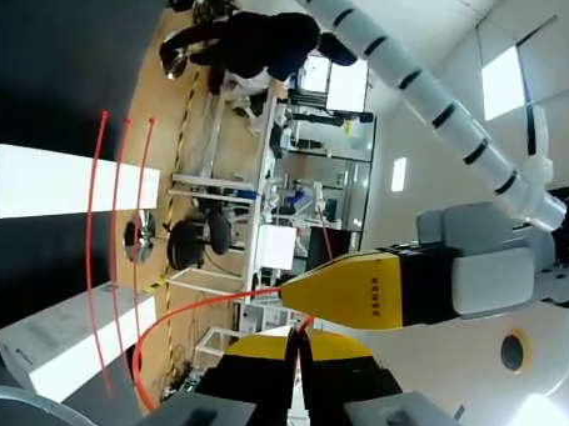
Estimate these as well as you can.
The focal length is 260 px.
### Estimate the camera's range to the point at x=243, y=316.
176.0 in

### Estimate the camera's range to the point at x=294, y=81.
85.4 in

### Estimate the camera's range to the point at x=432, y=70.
119.7 in

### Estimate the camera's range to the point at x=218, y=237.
67.8 in

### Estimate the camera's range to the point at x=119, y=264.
55.6 in

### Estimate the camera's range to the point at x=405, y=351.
112.4 in

